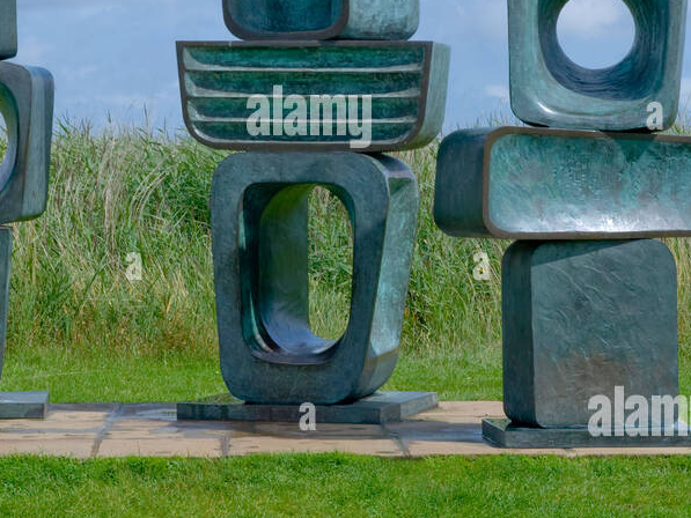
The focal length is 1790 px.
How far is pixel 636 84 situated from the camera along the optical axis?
7136 millimetres

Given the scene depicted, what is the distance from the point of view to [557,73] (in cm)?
718

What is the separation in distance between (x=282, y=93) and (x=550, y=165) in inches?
50.5

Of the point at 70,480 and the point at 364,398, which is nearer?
the point at 70,480

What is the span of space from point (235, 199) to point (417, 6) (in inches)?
47.5

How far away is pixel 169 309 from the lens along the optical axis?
35.4ft

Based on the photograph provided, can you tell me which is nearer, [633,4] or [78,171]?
[633,4]

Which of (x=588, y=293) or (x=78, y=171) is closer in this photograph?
(x=588, y=293)

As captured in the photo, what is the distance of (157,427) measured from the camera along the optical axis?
7.74 metres

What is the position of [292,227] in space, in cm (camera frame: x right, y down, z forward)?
(-24, -14, 808)

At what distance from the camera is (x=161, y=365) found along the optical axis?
412 inches

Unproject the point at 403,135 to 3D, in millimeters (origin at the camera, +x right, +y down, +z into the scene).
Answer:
(245, -522, 7564)

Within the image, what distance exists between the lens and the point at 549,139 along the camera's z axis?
277 inches

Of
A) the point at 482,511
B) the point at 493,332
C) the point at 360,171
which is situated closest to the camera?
the point at 482,511

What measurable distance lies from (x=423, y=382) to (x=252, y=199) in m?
2.30

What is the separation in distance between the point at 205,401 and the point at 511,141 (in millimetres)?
2009

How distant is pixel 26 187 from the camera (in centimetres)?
782

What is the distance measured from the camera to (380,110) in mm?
7596

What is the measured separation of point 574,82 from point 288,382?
1.82 meters

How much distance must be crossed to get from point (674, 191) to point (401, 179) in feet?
3.98

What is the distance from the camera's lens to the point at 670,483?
679 cm

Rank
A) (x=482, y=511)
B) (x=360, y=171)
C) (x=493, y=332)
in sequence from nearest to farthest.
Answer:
(x=482, y=511) < (x=360, y=171) < (x=493, y=332)

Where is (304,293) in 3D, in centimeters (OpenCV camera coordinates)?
(-19, 16, 819)
